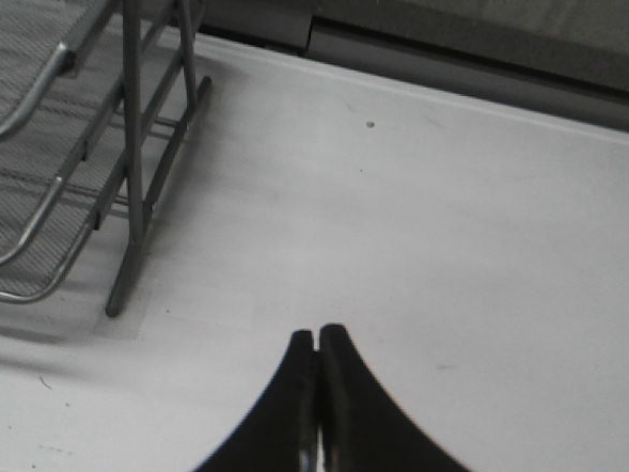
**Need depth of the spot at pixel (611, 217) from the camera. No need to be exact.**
537 millimeters.

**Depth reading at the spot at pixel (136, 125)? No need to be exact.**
333 millimeters.

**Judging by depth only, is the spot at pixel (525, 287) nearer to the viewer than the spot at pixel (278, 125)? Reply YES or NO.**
YES.

